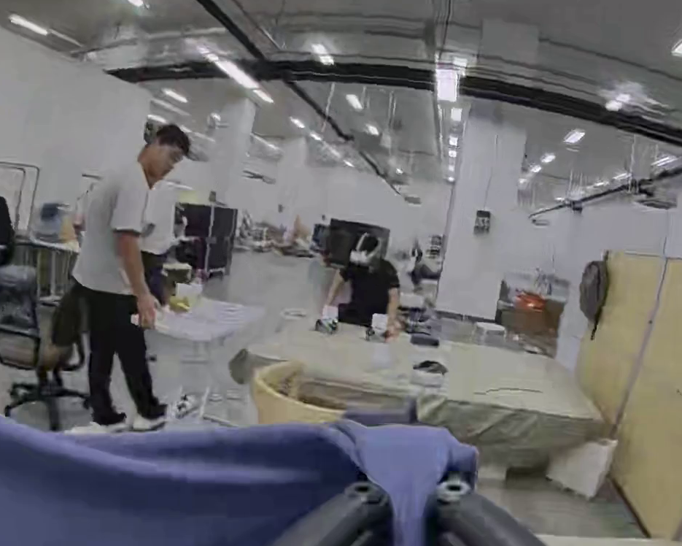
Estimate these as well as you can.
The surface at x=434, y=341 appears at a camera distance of 2.89 m.
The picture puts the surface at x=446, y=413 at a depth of 1.91 m.
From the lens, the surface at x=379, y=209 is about 8.42 m away.
